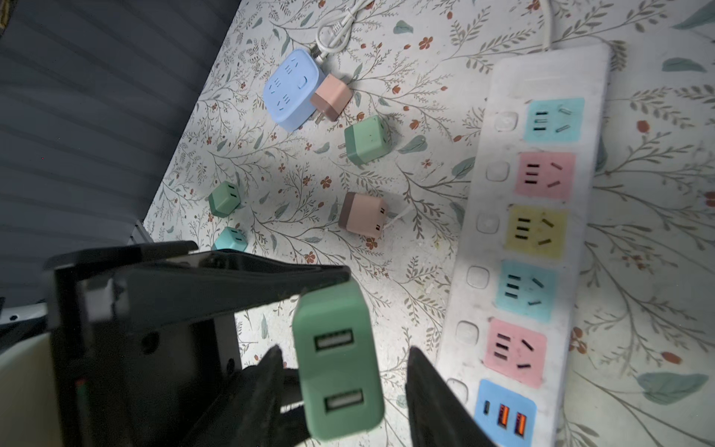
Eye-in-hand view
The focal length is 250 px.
- What's the extra depth of point (x=558, y=142) beyond the green plug at (x=336, y=360) in cm? Digits only.
= 11.2
- Who is nearer to the camera, the white power strip at (x=479, y=248) or the pink plug at (x=330, y=97)?
= white power strip
- Point (x=584, y=364) is less than 10 cm from camera, true? Reply YES or NO.
= NO
- Please determine whether point (x=147, y=295) is closer to the camera than the blue socket cube at (x=291, y=88). Reply YES or NO.
= YES
- Which is the far one, point (x=518, y=146) or point (x=330, y=204)?
= point (x=330, y=204)
- Estimate the distance between the camera and point (x=225, y=363). Give it in cm. Digits only.
= 13.0
- the depth at point (x=283, y=40) in cm? Digits only.
= 46.1
